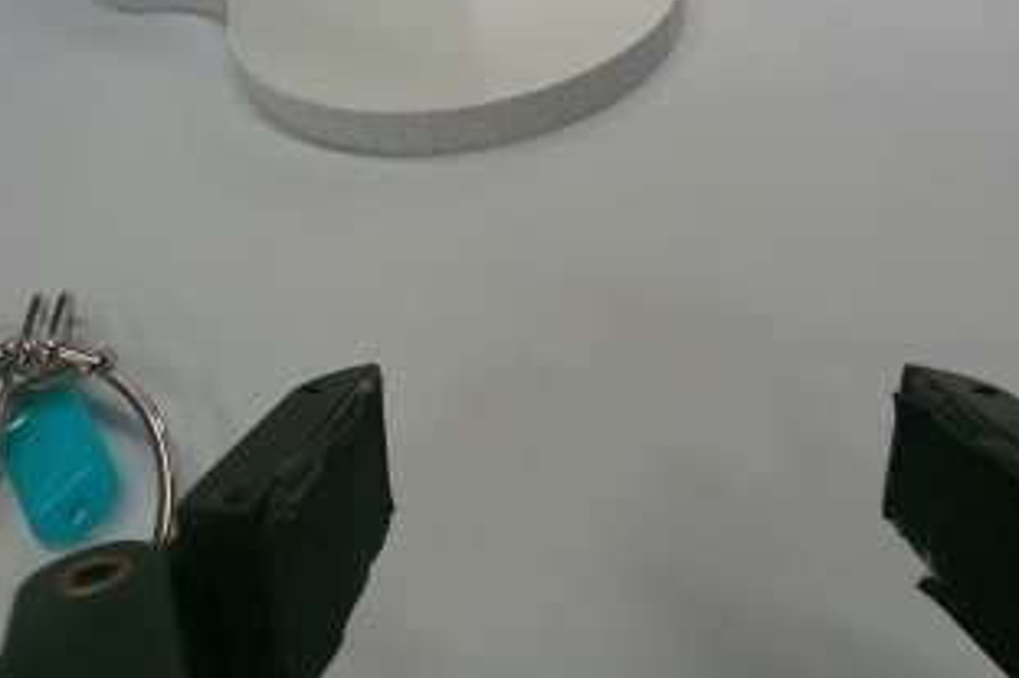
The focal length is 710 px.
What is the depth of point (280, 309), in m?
0.190
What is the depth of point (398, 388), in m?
0.173
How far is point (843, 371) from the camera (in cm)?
16.6
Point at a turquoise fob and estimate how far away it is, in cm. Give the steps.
Position in the image: (57, 460)
Edges: (15, 485), (103, 448)
Apparent size = √((103 − 15)² + (485 − 448)²) = 95 px
Real size ≈ 2.0 cm
Distance from the camera = focal length × real size ÷ apparent size = 710 × 2.0 ÷ 95 = 14.9 cm
